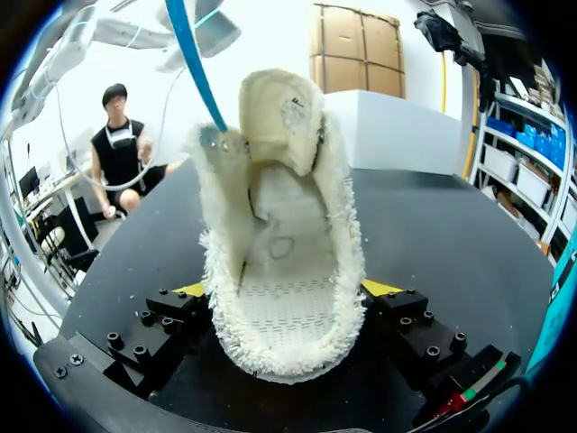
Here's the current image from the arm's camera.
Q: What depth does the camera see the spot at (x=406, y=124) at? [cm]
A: approximately 28.0 cm
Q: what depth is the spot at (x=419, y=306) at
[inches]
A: approximately 2.4 in
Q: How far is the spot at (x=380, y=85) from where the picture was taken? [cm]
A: approximately 113.2 cm
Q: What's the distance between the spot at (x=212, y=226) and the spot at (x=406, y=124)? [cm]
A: approximately 36.5 cm
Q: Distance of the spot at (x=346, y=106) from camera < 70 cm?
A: yes
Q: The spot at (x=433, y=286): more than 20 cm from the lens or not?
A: no
